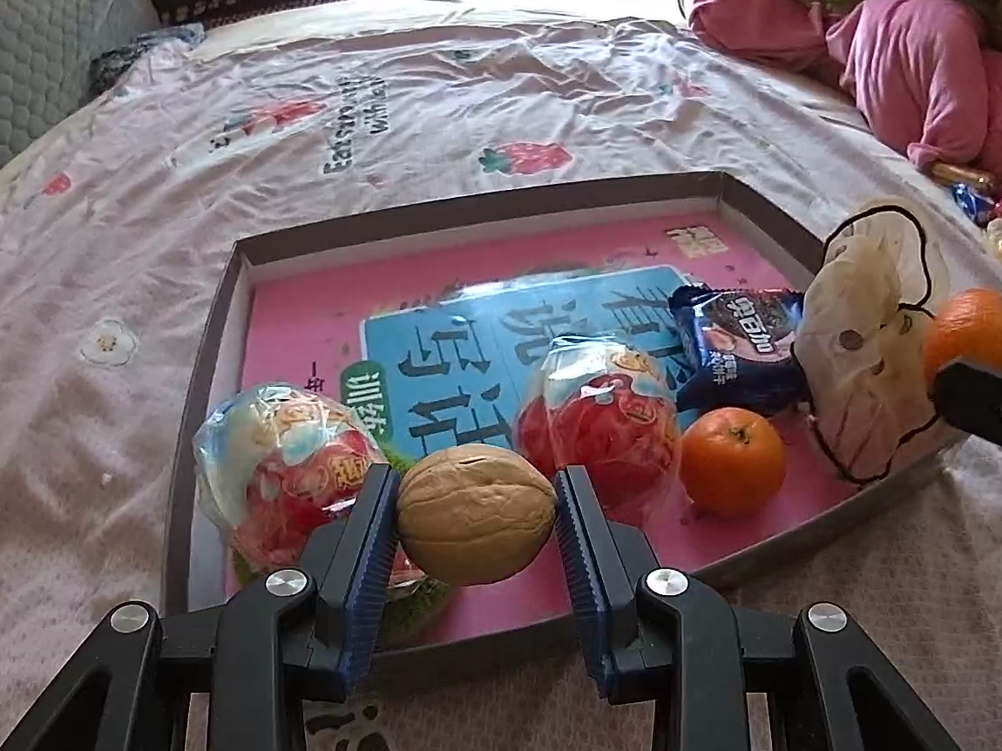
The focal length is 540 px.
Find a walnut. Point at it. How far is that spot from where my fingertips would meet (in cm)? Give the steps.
Where the fingertips would meet: pixel (482, 481), depth ≈ 13.1 cm
Walnut: pixel (477, 513), depth ≈ 10.1 cm
Forward = object depth - fingertip depth = 10.1 - 13.1 = -3.0 cm
Right of the fingertips ≈ -0.1 cm
Down from the fingertips ≈ -0.1 cm
Straight-line distance = sqrt(forward^2 + right^2 + down^2) = sqrt((-3.0)^2 + (-0.1)^2 + (-0.1)^2) = 3.0 cm
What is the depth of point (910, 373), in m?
0.162
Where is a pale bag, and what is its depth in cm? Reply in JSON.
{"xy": [871, 363], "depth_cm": 15.5}
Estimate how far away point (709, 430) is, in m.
0.161
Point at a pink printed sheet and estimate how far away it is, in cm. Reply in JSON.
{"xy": [57, 355], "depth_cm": 22.6}
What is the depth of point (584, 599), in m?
0.084
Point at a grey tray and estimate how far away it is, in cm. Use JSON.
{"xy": [353, 228], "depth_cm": 28.7}
